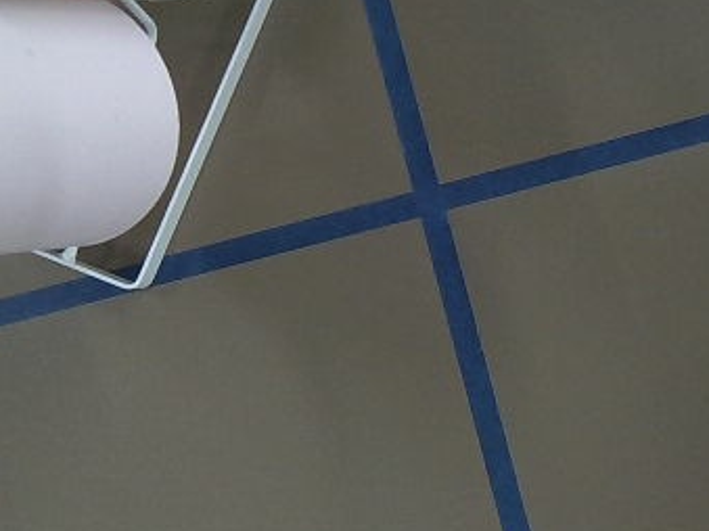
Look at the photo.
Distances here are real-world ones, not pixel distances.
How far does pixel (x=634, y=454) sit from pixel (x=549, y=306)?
~0.063 meters

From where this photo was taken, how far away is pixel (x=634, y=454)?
~0.352 meters

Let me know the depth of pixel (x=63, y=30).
~0.250 meters

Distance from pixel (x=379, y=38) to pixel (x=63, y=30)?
~0.142 meters

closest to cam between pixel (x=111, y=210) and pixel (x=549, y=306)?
pixel (x=111, y=210)

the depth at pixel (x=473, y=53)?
~0.359 meters

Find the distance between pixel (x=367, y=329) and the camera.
~0.362 meters

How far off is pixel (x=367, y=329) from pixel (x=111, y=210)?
~0.124 meters

